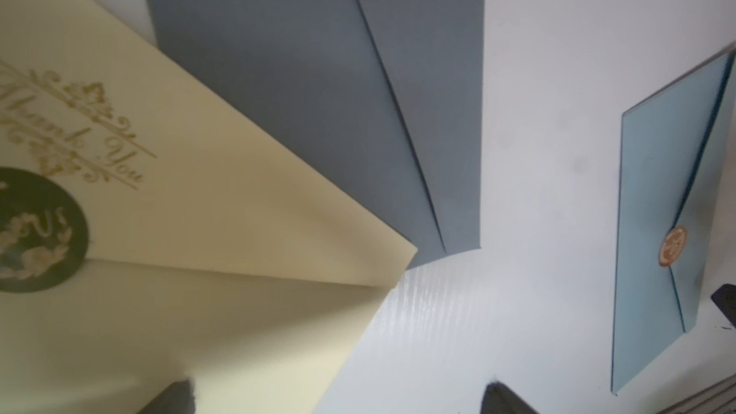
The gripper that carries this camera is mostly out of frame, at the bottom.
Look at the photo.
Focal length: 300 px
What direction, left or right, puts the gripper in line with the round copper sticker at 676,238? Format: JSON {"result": "right"}
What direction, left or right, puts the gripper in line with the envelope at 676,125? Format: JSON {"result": "right"}
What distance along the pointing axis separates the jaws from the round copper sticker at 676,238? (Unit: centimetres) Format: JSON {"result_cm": 12.9}
